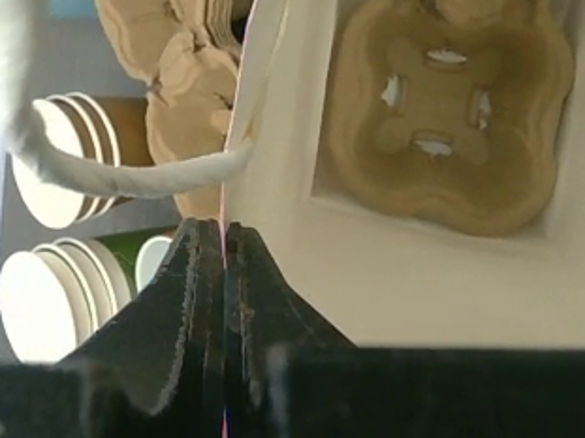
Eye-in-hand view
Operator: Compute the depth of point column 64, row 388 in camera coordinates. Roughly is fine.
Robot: 3 centimetres
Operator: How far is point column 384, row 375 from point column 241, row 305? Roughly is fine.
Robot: 6 centimetres
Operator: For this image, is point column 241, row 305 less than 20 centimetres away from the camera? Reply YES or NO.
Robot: YES
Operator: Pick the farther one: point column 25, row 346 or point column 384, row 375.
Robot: Point column 25, row 346
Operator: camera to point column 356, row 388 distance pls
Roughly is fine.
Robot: 3 centimetres
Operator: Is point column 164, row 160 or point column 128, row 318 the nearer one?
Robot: Point column 128, row 318
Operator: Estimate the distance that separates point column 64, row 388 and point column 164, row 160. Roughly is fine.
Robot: 46 centimetres
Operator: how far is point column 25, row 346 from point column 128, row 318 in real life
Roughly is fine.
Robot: 44 centimetres
